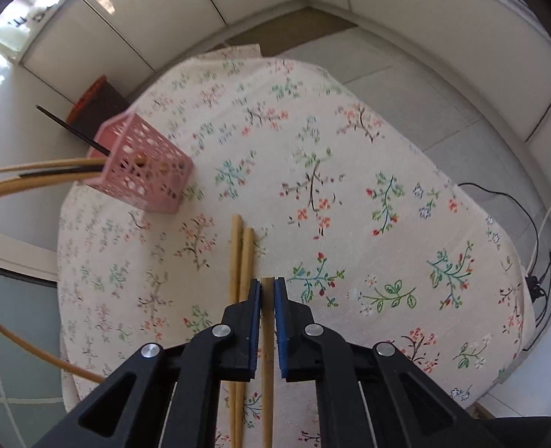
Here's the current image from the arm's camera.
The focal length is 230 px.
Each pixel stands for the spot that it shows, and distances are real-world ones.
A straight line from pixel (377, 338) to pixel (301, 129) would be twenty centimetres long.
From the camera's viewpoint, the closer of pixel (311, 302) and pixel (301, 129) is pixel (311, 302).
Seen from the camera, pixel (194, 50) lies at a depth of eighty-three centimetres.
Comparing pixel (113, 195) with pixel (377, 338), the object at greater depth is pixel (113, 195).
